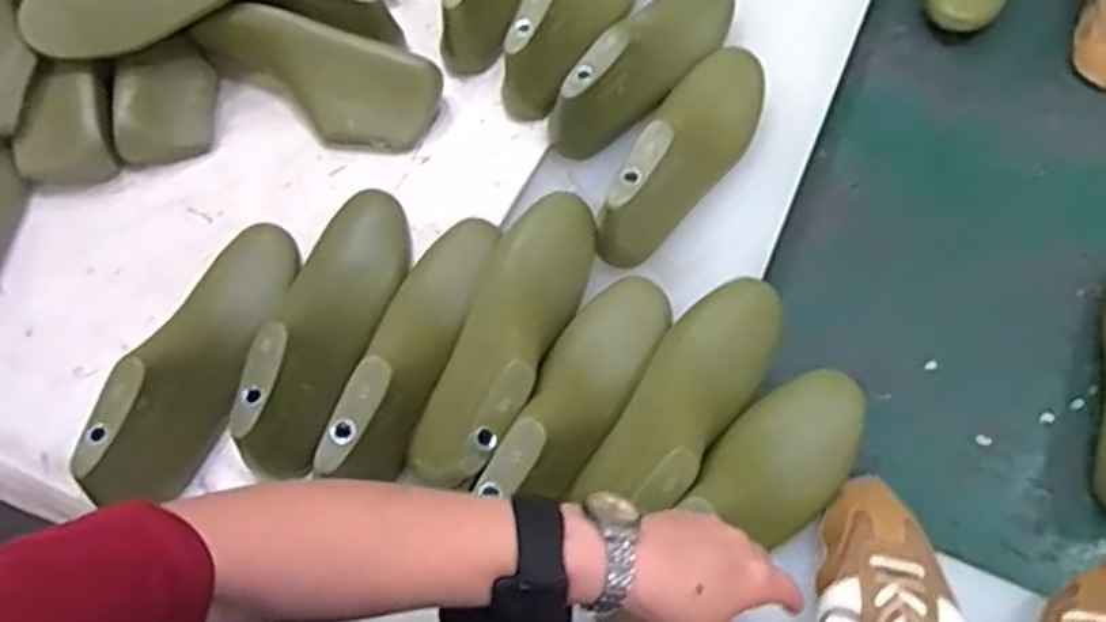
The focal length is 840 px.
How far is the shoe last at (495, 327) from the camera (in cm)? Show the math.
Endpoints: (576, 195), (432, 484)
Real size ≈ 23.8 cm
Size in pixels = √((576 − 432)² + (484 − 195)²) = 323 px
Distance from the camera = focal length × real size ÷ size in pixels = 840 × 23.8 ÷ 323 = 61.9 cm
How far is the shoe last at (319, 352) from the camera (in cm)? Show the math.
Endpoints: (388, 193), (252, 472)
Real size ≈ 23.8 cm
Size in pixels = √((388 − 252)² + (472 − 193)²) = 310 px
Distance from the camera = focal length × real size ÷ size in pixels = 840 × 23.8 ÷ 310 = 64.5 cm
